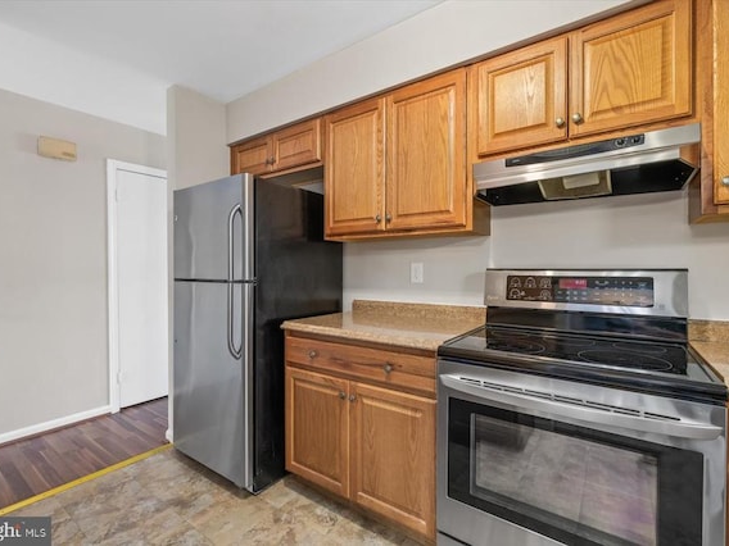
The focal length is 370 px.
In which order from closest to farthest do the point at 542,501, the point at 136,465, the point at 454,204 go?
1. the point at 542,501
2. the point at 454,204
3. the point at 136,465

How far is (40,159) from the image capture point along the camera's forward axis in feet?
9.05

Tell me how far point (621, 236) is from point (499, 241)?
0.53 meters

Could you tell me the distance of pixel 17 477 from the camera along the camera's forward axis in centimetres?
219

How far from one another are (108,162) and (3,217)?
806 mm

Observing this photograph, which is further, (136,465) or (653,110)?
(136,465)

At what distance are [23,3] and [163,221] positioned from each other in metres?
1.87

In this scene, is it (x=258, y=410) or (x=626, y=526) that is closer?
(x=626, y=526)

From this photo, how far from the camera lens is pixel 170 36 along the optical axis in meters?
2.04

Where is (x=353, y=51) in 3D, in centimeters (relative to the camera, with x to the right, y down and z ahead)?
(-6, -125, 209)

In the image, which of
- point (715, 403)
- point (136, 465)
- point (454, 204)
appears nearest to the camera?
point (715, 403)

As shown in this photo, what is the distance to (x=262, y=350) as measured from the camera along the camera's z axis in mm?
1978

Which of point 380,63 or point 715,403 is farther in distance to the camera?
point 380,63

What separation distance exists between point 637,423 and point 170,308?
2.67 metres

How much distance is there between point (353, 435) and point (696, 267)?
162cm

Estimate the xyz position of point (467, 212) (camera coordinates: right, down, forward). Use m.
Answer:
(0.49, -0.29, 1.72)

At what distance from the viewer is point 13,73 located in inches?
94.2

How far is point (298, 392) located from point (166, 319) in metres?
2.15

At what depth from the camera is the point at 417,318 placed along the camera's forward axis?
2112mm

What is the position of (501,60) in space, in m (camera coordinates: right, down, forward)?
(0.61, -0.95, 1.63)

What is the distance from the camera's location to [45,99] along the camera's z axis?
9.03ft

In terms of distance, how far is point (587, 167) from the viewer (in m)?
1.34

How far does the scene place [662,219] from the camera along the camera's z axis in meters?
1.53
